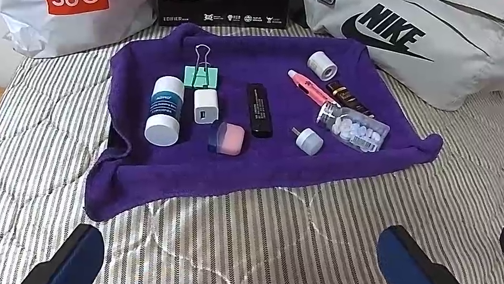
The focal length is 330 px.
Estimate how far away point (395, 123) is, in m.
0.366
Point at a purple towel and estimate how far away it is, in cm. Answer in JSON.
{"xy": [134, 171], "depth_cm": 28.9}
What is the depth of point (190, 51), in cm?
42.8
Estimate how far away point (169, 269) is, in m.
0.266
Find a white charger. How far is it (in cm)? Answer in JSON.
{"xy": [205, 96], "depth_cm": 36.3}
